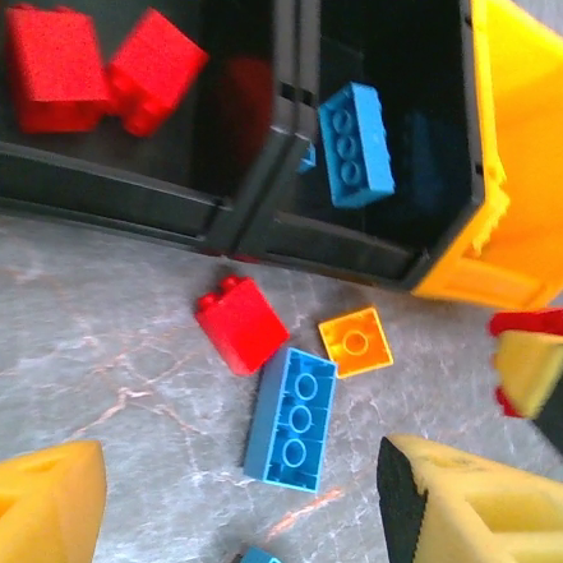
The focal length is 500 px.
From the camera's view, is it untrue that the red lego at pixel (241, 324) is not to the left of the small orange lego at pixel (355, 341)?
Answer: Yes.
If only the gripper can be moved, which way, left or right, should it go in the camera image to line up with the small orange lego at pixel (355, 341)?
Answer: Right.
